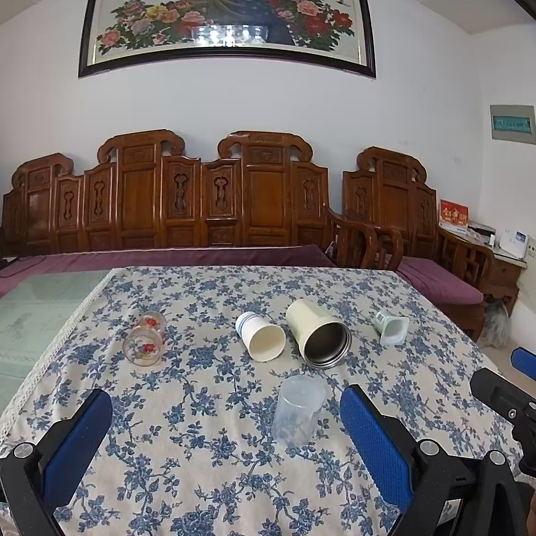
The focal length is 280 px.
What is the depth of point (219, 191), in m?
1.435
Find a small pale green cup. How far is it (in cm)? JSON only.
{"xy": [392, 327], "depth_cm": 51.3}
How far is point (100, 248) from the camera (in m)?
1.498
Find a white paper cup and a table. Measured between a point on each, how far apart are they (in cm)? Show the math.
White paper cup: pixel (260, 336), depth ≈ 46.9 cm
Table: pixel (182, 503), depth ≈ 25.9 cm
Gap across the image ≈ 20.1 cm
Depth gap = 46.9 - 25.9 = 21.0 cm
Total distance = sqrt(gap across the image^2 + depth gap^2) = sqrt(20.1^2 + 21.0^2) = 29.1 cm
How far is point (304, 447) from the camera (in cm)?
32.8
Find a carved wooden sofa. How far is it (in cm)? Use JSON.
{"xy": [228, 218], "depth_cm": 146.6}
